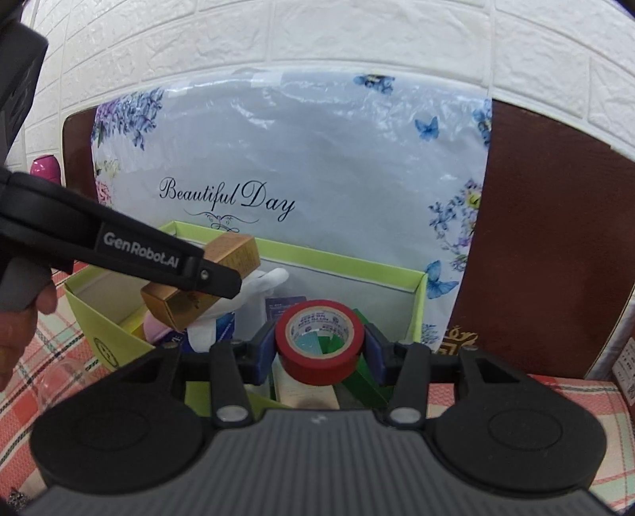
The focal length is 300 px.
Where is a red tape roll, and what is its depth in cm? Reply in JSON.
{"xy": [317, 366], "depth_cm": 11.2}
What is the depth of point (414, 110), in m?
0.19
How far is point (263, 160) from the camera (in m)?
0.25
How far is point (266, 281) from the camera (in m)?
0.26
